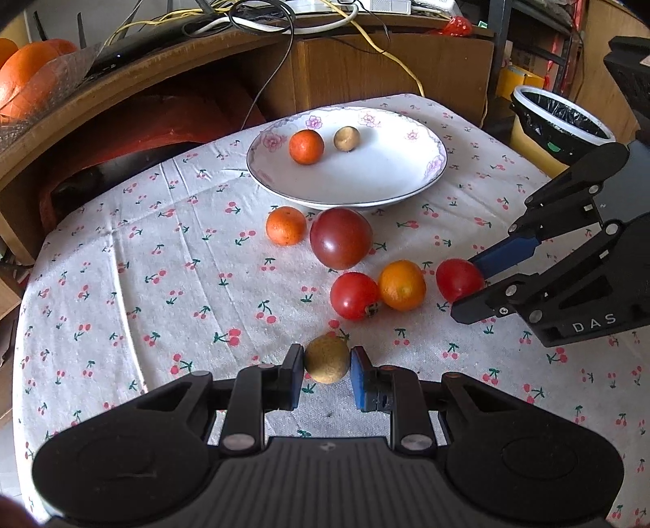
What's the 3D distance the point at (183, 269) to the tan longan at (327, 358)?
Answer:
about 13.7 cm
closer to camera: the point at (287, 407) or the tan longan at (327, 358)?
Answer:
the point at (287, 407)
From the camera, how far is the point at (101, 107)?
Answer:
about 19.4 cm
What's the camera depth reading for the point at (150, 492)?
Answer:
about 3.7 cm
Find the distance between the point at (183, 269) and the camera.
Answer:
about 21.4 cm
